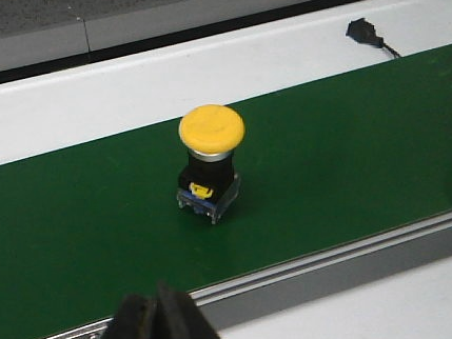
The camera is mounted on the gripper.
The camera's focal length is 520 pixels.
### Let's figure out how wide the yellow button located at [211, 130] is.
3.6 cm.

